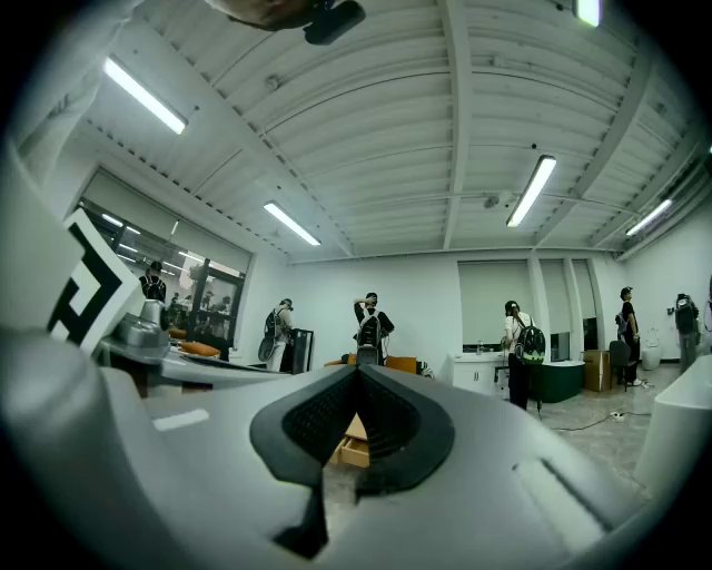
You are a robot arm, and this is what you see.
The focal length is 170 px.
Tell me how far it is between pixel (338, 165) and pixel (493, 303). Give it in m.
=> I'd say 3.119 meters.
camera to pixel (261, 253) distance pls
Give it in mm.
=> Close to 3384 millimeters.
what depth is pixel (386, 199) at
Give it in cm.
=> That's 200.4 centimeters.
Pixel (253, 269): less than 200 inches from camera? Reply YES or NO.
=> YES
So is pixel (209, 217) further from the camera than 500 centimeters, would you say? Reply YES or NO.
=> NO
